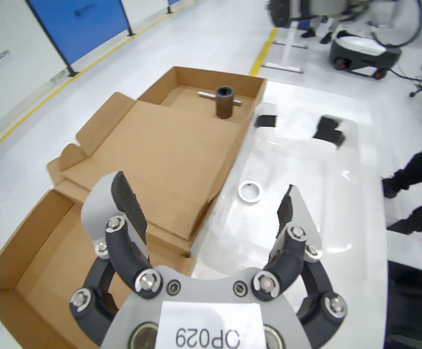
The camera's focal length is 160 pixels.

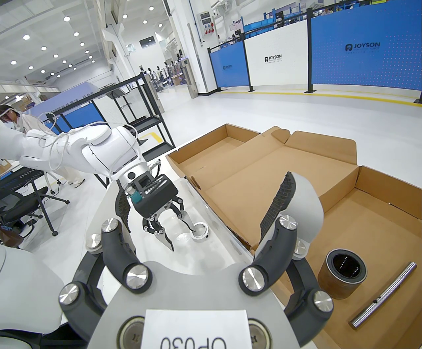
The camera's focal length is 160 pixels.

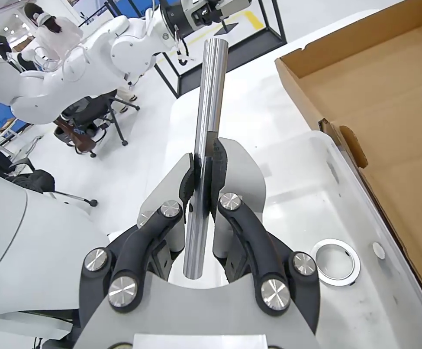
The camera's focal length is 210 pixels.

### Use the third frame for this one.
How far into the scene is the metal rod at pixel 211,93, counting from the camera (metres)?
0.112 m

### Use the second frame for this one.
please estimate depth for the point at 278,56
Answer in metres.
2.863 m

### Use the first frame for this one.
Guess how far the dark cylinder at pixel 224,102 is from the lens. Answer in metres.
0.424 m

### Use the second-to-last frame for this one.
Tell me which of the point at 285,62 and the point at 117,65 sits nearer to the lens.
the point at 285,62

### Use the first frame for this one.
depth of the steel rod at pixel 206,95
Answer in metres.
0.522 m

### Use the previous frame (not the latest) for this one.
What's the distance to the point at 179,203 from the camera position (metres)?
0.343 m

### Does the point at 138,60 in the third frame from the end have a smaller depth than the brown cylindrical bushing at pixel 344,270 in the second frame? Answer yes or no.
no

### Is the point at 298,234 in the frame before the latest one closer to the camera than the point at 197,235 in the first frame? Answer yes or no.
yes

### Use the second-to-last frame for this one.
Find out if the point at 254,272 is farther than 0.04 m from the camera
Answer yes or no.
yes

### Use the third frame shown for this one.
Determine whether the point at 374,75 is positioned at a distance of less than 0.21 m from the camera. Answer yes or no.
no

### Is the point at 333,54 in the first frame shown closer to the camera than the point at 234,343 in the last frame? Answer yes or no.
no

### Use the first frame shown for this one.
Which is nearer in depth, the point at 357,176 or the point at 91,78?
the point at 357,176

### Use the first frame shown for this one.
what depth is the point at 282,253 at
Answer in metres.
0.073 m

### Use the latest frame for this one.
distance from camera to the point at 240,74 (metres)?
0.560 m

